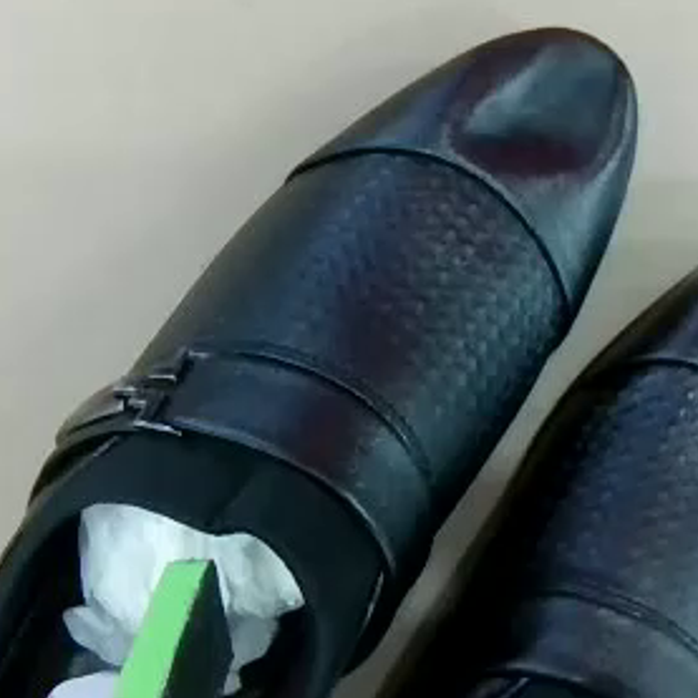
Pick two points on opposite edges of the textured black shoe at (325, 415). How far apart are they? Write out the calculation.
Real span ≈ 7.8 cm
Endpoints: (169, 318), (456, 496)
Span in pixels = √((456 − 169)² + (496 − 318)²) = 338 px
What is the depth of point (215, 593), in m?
0.131
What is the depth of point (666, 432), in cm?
22.1
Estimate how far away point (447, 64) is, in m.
0.254
